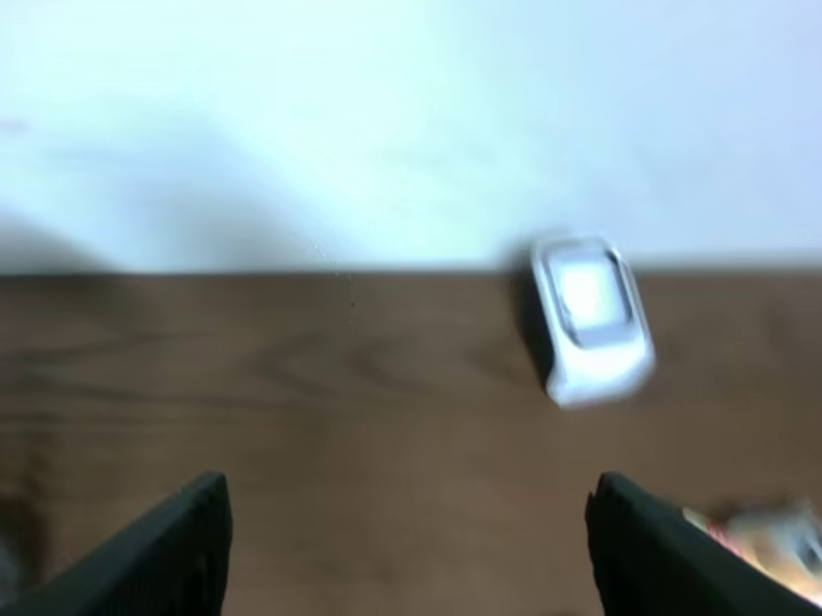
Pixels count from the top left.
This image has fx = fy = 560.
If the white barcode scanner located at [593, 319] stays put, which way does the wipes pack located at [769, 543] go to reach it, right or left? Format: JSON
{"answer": "left"}
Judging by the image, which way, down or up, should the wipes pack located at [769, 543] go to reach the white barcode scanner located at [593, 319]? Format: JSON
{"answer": "up"}
